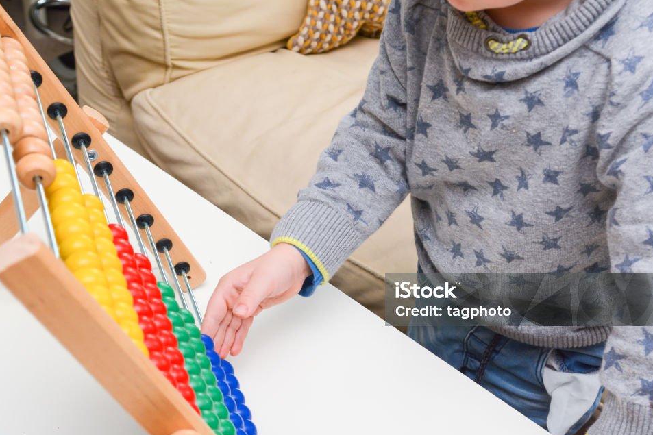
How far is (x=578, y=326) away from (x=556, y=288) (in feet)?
0.17

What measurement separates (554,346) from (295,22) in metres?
0.80

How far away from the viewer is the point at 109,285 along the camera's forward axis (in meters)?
0.42

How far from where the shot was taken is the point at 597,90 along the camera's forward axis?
54cm

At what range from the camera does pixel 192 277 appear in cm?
66

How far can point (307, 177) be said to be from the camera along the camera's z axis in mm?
1018

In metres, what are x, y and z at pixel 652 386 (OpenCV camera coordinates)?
(0.23, 0.12, 0.48)

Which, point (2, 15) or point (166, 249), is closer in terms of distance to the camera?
point (2, 15)

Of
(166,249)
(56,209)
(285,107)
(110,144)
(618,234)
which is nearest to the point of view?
(56,209)

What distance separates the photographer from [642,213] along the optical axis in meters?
0.49

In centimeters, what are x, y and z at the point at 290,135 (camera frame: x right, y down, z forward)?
(-6, -13, 108)

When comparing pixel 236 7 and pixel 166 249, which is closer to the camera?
pixel 166 249

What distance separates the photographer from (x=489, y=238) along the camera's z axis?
2.17 ft

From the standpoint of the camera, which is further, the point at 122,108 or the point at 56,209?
the point at 122,108

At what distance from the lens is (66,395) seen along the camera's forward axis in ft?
1.79

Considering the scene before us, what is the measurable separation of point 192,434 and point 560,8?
0.43 m

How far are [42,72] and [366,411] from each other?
0.38 metres

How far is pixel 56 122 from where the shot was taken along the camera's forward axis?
0.58 meters

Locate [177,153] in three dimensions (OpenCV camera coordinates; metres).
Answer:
(-0.24, -0.10, 1.10)

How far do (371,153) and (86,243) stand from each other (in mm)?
366

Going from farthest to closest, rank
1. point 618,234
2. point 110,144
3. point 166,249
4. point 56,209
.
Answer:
point 110,144
point 166,249
point 618,234
point 56,209

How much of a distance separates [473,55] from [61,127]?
0.35 m

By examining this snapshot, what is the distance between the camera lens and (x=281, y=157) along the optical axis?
1.05 metres
